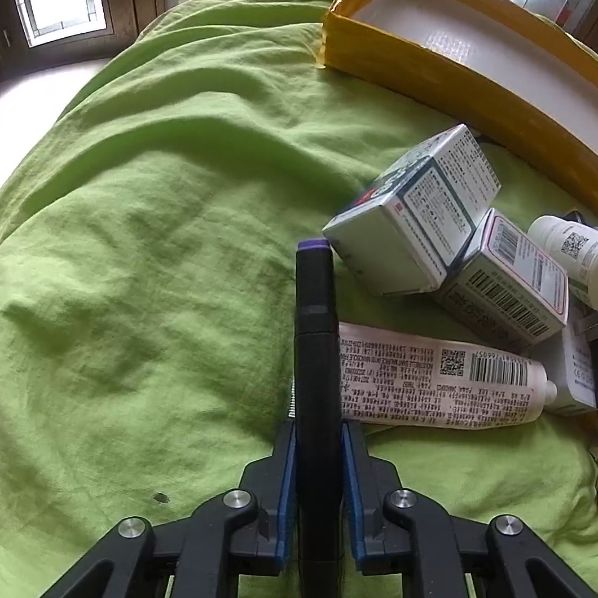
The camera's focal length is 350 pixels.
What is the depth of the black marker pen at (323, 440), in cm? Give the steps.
True size ≈ 1.4 cm
Edge pixels: (296, 441), (342, 440)
Apparent size = √((342 - 296)² + (441 - 440)²) = 46 px
Depth = focal length · true size / apparent size = 350 · 1.4 / 46 = 10.7 cm
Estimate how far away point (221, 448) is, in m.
0.104
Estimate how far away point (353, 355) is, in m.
0.115
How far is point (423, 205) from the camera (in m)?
0.104
